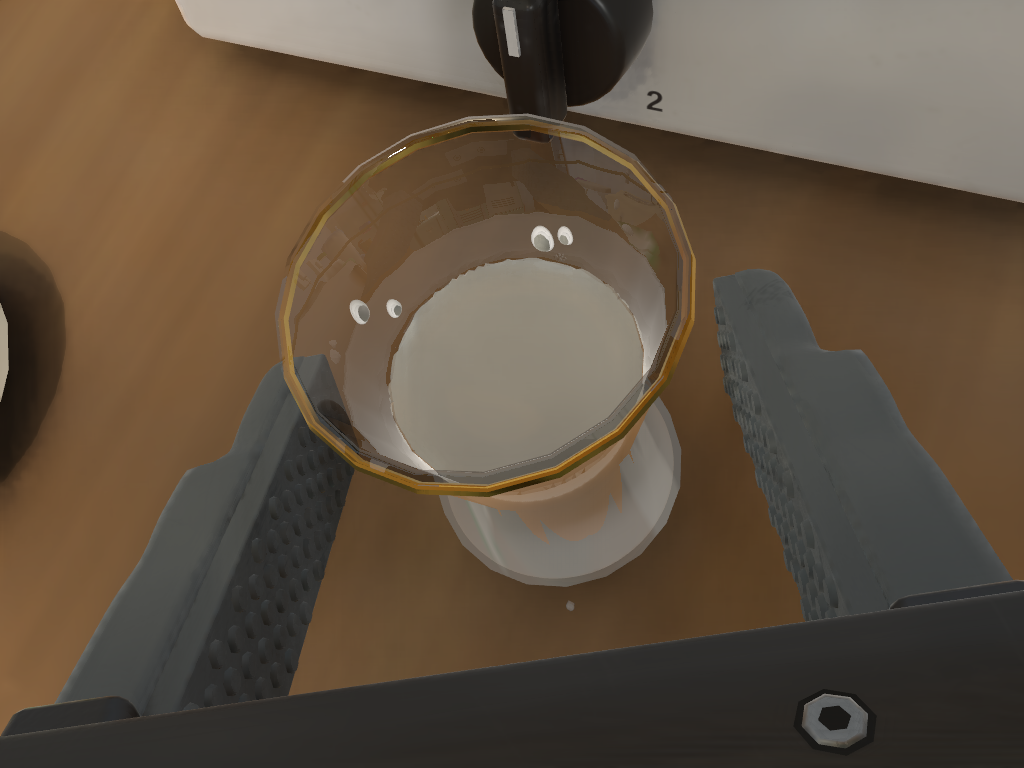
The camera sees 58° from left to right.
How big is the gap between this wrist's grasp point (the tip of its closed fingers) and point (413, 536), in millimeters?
54

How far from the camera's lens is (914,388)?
0.592 feet

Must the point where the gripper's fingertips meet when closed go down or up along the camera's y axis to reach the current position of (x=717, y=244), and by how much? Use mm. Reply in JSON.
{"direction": "up", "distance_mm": 28}

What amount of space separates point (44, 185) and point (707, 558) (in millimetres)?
199

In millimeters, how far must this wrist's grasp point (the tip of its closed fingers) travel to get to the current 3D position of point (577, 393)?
22

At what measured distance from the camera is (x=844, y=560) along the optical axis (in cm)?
8.6

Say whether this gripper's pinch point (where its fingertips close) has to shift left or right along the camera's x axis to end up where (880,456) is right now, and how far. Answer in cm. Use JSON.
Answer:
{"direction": "right", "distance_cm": 3.6}

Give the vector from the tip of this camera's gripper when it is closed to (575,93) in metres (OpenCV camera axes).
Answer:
(0.010, -0.055, 0.031)

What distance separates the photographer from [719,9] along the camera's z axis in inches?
6.79

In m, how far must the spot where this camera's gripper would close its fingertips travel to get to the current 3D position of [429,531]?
0.052

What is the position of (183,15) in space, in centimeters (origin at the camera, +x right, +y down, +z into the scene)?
(-8.6, -9.6, 24.1)

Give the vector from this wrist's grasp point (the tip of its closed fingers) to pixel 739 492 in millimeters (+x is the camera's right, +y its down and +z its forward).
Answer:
(42, 24, 26)

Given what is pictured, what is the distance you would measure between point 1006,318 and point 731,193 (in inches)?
2.43

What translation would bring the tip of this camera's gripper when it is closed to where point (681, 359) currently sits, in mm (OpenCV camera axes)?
(33, -2, 40)

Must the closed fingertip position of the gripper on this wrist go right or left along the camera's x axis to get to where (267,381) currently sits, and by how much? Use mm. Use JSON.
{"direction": "left", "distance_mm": 41}

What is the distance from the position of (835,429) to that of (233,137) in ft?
0.627

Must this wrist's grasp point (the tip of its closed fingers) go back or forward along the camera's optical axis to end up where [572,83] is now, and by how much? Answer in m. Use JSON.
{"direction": "forward", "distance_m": 0.029}

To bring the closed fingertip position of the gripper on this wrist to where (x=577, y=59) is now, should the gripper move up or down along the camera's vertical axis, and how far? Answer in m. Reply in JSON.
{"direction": "up", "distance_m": 0.059}

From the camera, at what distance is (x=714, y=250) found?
0.661ft

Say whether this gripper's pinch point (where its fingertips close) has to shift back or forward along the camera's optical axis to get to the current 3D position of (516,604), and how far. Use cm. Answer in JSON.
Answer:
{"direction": "forward", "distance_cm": 2.6}
